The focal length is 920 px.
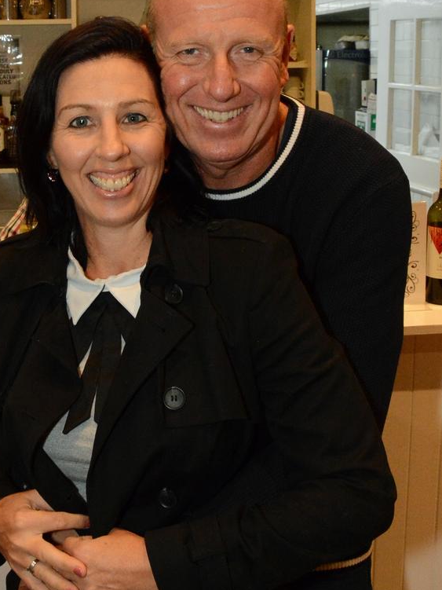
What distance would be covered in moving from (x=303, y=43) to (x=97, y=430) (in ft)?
11.6

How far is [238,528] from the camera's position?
3.56 feet

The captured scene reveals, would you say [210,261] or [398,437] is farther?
[398,437]

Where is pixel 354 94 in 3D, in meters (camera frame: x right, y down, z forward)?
(1.03, -1.54, 7.09)

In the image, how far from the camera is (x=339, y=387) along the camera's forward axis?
110 centimetres

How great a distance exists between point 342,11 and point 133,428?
5.91 m

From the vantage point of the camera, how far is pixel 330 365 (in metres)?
1.10

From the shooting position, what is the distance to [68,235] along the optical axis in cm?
132

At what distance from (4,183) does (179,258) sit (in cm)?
376

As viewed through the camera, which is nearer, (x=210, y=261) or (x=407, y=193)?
(x=210, y=261)

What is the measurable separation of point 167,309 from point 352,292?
0.32 metres

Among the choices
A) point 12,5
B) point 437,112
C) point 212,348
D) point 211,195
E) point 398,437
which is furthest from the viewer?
point 437,112

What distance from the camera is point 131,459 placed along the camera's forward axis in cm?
113

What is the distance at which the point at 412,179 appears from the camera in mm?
5333

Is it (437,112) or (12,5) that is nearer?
(12,5)

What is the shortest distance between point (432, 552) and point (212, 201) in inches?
44.1

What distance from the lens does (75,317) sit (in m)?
1.23

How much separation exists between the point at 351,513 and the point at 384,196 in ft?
1.66

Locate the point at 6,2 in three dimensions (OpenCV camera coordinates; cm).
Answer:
(-97, -132, 413)

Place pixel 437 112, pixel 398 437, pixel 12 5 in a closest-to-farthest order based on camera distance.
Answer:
pixel 398 437
pixel 12 5
pixel 437 112

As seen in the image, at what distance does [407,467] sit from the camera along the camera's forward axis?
81.0 inches

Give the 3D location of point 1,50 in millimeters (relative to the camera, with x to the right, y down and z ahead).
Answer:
(-1089, -1214, 4529)

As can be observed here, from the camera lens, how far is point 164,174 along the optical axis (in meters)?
1.32
